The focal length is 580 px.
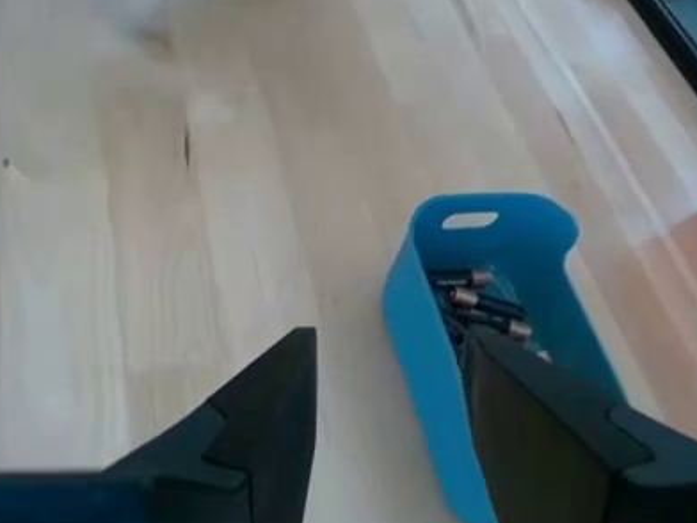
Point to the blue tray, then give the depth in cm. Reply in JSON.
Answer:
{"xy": [436, 344], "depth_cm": 24.2}

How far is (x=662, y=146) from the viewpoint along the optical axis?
18.87 inches

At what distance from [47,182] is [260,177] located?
108 mm

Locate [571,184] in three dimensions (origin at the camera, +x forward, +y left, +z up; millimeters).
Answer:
(415, -159, 55)

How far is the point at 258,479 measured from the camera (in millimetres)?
57

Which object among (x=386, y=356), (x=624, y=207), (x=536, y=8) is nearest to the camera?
(x=386, y=356)

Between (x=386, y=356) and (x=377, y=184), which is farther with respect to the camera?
(x=377, y=184)

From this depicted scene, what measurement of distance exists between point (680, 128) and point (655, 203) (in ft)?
0.376

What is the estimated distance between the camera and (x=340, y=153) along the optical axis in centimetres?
35.5

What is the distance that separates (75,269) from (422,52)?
299 millimetres

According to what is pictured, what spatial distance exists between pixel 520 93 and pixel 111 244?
0.328m

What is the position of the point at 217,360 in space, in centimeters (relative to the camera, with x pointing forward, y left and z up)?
(26.2, 5.9, -4.4)

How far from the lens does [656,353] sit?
35.6 centimetres

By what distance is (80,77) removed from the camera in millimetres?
321

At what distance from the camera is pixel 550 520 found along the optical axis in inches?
3.00

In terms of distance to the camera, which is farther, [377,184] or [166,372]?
[377,184]

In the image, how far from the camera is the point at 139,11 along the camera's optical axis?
1.191ft

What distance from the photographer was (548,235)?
1.007ft
